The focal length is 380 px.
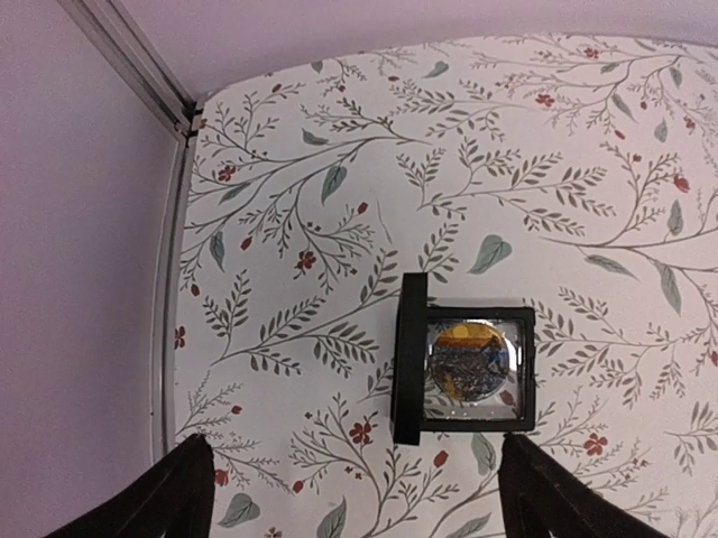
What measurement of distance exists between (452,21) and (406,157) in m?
0.163

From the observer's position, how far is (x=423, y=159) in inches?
10.15

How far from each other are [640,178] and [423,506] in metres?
0.263

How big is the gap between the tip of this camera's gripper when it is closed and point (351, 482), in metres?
0.125

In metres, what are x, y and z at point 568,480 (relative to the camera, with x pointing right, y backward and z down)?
(0.046, -0.065, 0.047)

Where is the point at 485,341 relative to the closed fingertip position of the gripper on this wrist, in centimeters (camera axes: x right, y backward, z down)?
(6.9, -10.0, -1.0)

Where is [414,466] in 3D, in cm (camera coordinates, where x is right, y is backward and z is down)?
(3.3, -19.2, 11.4)

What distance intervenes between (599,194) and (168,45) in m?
0.385

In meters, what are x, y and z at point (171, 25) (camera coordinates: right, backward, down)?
(-0.166, -0.271, -0.215)

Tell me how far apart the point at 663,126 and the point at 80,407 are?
1.623 ft

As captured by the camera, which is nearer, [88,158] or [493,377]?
[493,377]

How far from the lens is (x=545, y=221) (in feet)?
0.741

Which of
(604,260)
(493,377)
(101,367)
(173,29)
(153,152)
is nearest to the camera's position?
(493,377)

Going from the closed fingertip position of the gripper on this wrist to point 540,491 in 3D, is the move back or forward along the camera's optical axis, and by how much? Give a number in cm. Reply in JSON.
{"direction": "back", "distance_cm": 2.5}

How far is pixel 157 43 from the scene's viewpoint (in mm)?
286

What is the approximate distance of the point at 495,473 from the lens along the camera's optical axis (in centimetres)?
18.2

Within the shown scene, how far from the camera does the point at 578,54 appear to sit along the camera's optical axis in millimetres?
270

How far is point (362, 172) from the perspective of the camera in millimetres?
263

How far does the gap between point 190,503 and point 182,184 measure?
31.9cm

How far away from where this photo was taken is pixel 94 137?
0.825 ft

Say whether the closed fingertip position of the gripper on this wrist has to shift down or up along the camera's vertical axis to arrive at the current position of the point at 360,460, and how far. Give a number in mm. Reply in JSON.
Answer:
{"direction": "down", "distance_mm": 60}

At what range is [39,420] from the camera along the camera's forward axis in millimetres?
167

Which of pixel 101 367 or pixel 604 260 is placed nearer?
pixel 604 260

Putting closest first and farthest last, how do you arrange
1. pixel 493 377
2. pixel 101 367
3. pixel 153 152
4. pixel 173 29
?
pixel 493 377, pixel 101 367, pixel 173 29, pixel 153 152

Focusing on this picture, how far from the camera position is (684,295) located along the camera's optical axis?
18.9cm

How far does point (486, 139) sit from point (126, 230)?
11.76 inches
